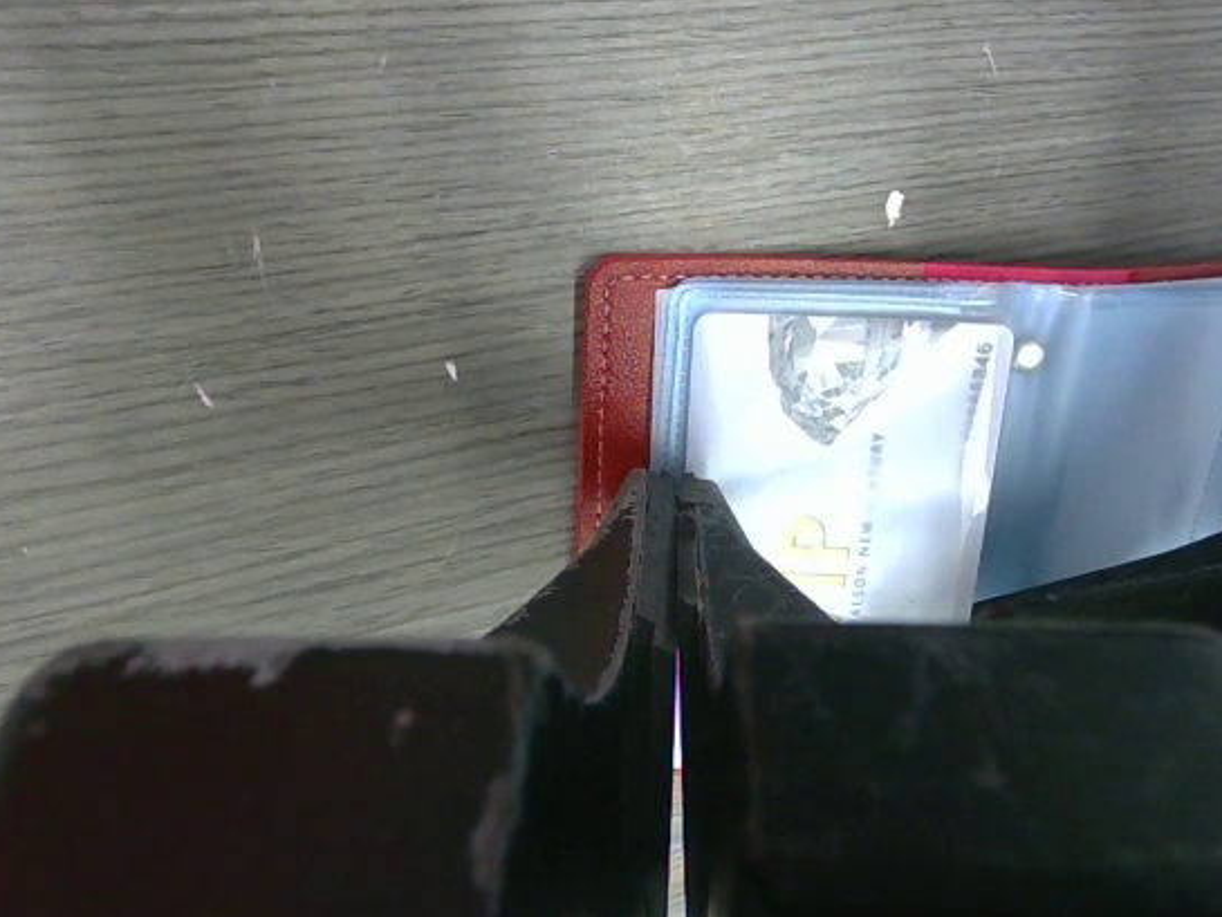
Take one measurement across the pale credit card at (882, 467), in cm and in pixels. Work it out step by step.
True size ≈ 5.5 cm
Endpoints: (685, 453), (991, 475)
Size in the image = sqrt((991 - 685)^2 + (475 - 453)^2) = 307 px
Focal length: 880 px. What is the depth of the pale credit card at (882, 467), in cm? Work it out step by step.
Depth = focal length * true size / size in the image = 880 * 5.5 / 307 = 15.8 cm
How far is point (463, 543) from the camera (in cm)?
14.7
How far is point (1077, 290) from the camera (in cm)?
16.6
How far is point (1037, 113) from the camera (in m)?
0.158
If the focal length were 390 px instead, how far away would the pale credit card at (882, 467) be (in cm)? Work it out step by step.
Depth = focal length * true size / size in the image = 390 * 5.5 / 307 = 7.0 cm
